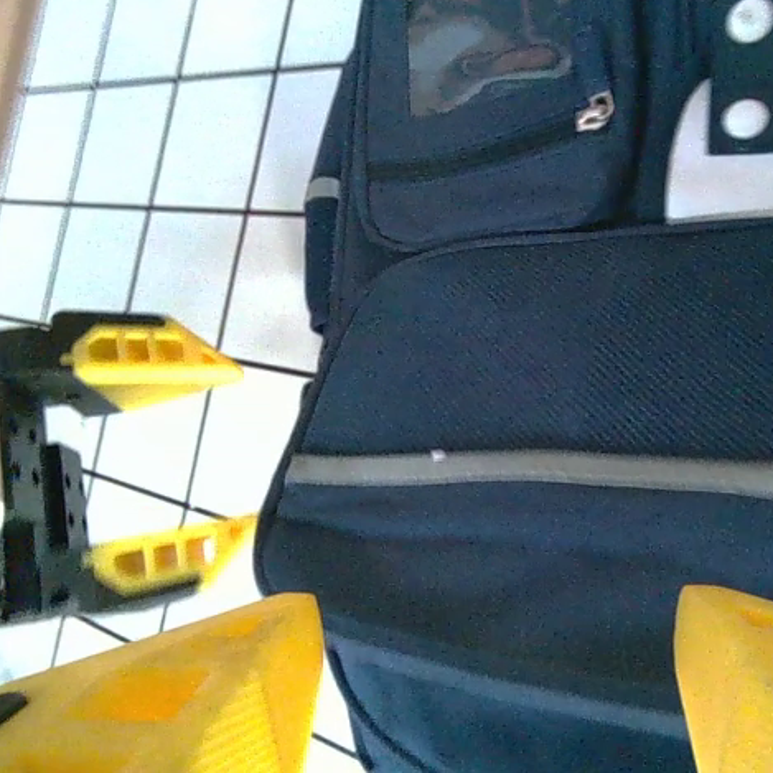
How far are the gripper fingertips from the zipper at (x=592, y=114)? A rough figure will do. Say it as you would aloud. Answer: twenty-one centimetres
